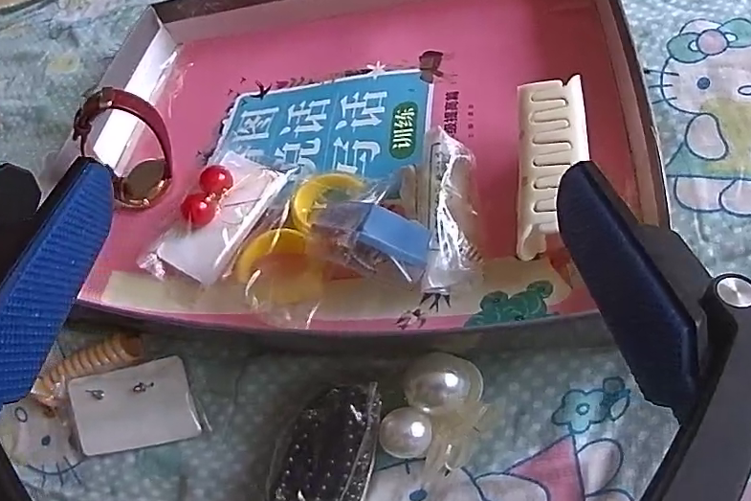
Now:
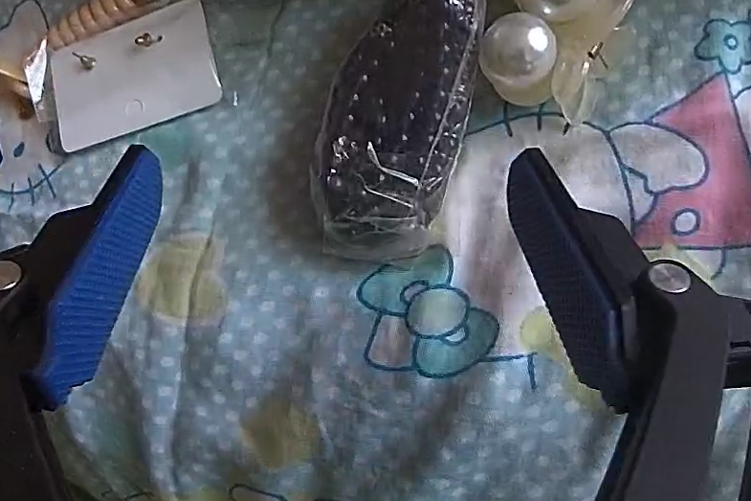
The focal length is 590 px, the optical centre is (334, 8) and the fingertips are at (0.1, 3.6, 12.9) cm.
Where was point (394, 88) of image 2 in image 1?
[316, 457]
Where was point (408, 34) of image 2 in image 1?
[326, 420]
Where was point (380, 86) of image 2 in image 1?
[307, 453]
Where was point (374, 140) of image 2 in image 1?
[303, 489]
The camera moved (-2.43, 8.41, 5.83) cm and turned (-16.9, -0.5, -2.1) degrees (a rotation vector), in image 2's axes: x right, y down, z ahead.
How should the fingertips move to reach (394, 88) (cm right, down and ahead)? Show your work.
In image 1: (316, 457)
Lens distortion: too large to triangulate
Depth by eye ≈ 14.4 cm
Right of the camera = (x − centre x) × depth / focal length = (394 − 334) × 14.4 / 590 = 1.5 cm
Down from the camera = (y − centre y) × depth / focal length = (88 − 8) × 14.4 / 590 = 2.0 cm
From the fingertips = (right, down, depth) − fingertips = (1.5, 2.0, 14.4) − (0.1, 3.6, 12.9) = (1.4, -1.6, 1.5) cm
Between the fingers? no
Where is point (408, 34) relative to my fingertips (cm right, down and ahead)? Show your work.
In image 1: (326, 420)
Lens distortion: too large to triangulate
Depth by eye ≈ 14.9 cm
Right of the camera = (x − centre x) × depth / focal length = (408 − 334) × 14.9 / 590 = 1.9 cm
Down from the camera = (y − centre y) × depth / focal length = (34 − 8) × 14.9 / 590 = 0.7 cm
From the fingertips = (right, down, depth) − fingertips = (1.9, 0.7, 14.9) − (0.1, 3.6, 12.9) = (1.8, -2.9, 2.0) cm
Between the fingers? no
